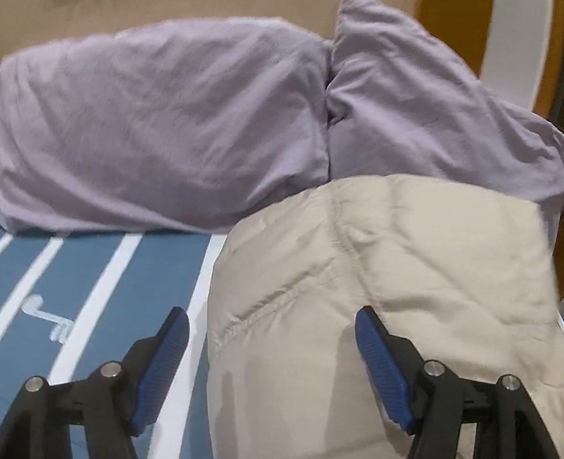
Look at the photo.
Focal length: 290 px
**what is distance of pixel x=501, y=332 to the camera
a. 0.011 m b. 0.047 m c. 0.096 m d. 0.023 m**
c. 0.096 m

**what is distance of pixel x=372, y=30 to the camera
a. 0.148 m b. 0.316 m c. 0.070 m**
b. 0.316 m

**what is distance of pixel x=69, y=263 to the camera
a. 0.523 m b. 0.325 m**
b. 0.325 m

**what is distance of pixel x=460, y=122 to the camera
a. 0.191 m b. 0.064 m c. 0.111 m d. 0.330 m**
d. 0.330 m

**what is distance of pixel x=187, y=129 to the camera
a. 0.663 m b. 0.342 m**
b. 0.342 m

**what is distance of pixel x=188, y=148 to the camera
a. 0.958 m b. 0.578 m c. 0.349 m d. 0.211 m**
c. 0.349 m

